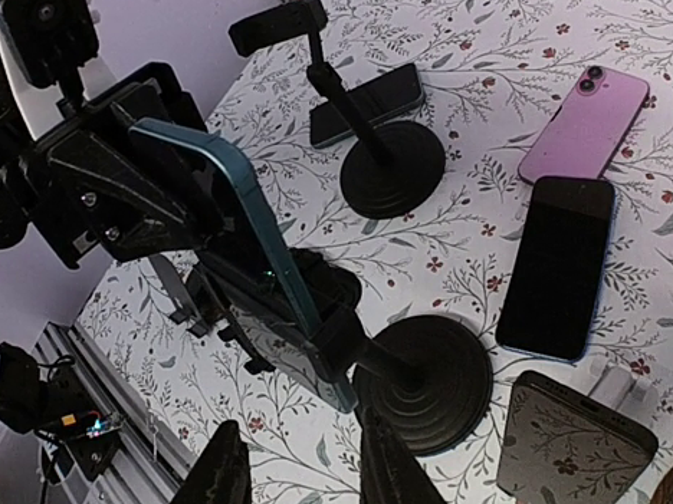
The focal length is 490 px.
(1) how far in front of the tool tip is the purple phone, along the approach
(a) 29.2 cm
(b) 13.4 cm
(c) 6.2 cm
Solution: a
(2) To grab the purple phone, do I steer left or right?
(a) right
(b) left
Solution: a
